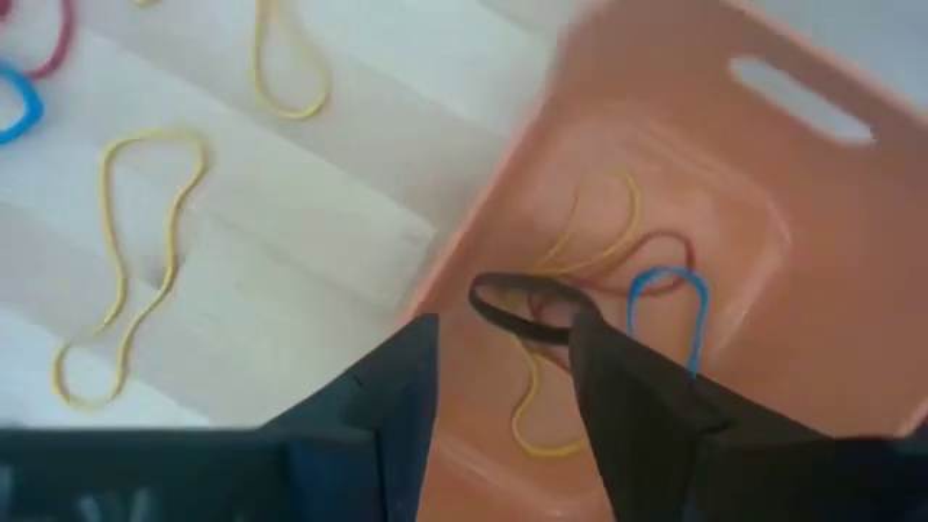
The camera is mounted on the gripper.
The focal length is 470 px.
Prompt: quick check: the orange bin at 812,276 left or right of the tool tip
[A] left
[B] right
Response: [B] right

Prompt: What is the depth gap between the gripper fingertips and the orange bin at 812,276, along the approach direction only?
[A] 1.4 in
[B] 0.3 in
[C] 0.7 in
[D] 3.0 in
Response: [D] 3.0 in

